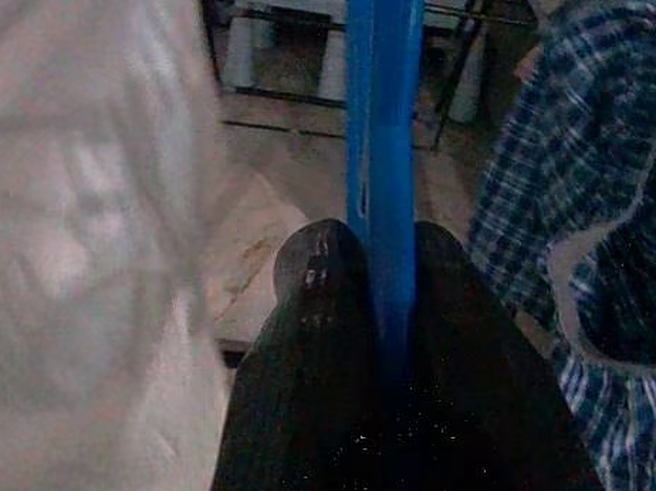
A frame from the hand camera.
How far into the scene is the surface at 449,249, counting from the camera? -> Looks like 3.2 in.
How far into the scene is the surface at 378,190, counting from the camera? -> Looks like 2.7 in.
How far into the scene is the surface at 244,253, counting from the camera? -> Looks like 40.4 in.
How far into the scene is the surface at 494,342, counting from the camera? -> Looks like 2.6 in.
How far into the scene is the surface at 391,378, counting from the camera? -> Looks like 2.7 in.
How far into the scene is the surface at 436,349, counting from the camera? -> Looks like 2.5 in.
